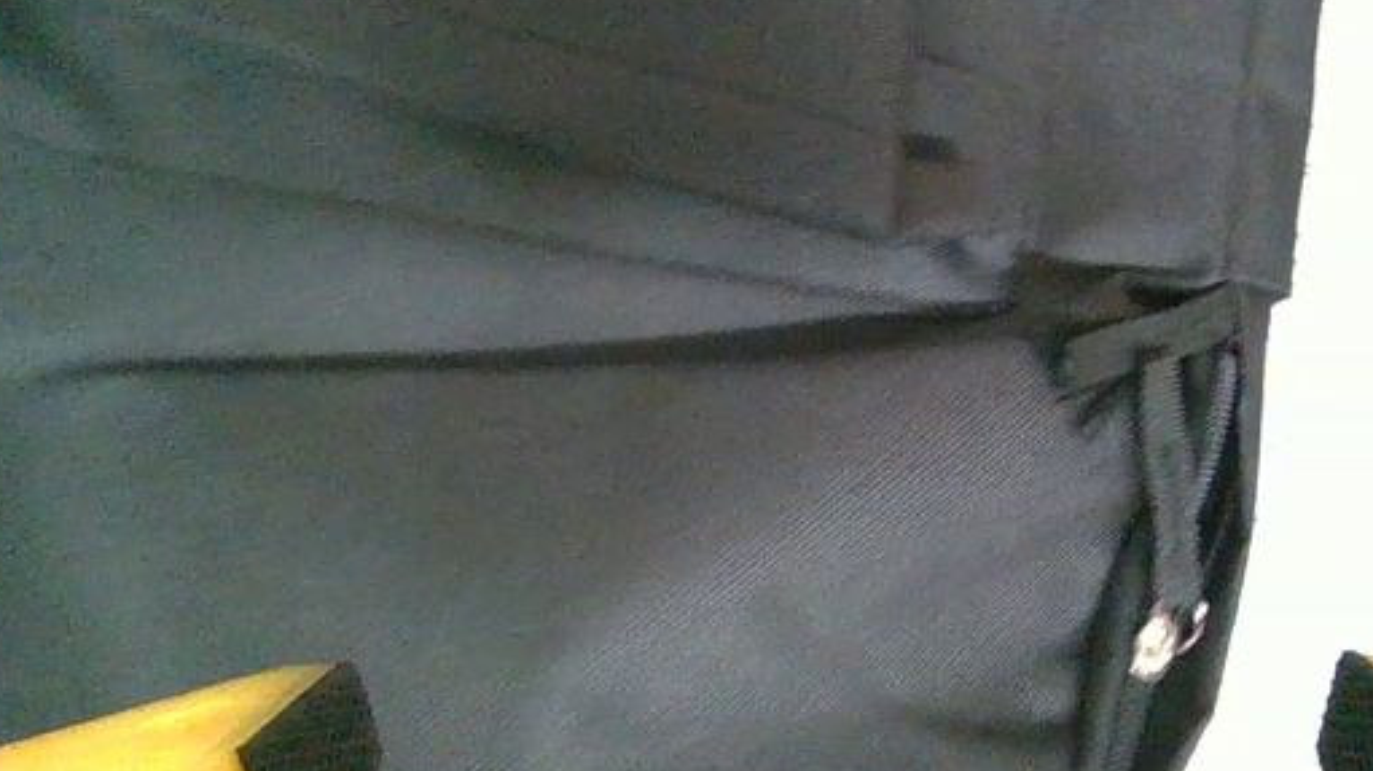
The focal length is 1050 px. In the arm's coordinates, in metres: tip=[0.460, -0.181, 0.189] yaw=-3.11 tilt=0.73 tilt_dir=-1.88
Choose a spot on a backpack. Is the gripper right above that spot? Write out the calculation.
Backpack: pixel (632, 184)
Where the gripper would land: (700, 644)
Error right in the picture ~ -0.015 m
Error up in the picture ~ 0.076 m
Picture right, in the arm's axes = (cos(yaw), sin(yaw)) = (cos(-3.11), sin(-3.11)) = (-1.000, -0.032)
Picture up, in the arm's axes = (-sin(yaw), cos(yaw)) = (0.032, -1.000)
Move = error right * picture right + error up * picture up = -0.015 * (-1.000, -0.032) + 0.076 * (0.032, -1.000) = (0.017, -0.076) m
Goal = tip + move = (0.460, -0.181) + (0.017, -0.076) = (0.477, -0.257) m
Length of the move = sqrt(0.017**2 + (-0.076)**2) = 0.078 m
Lined up (within 0.02 m)? 0.078 >= 0.02, so no
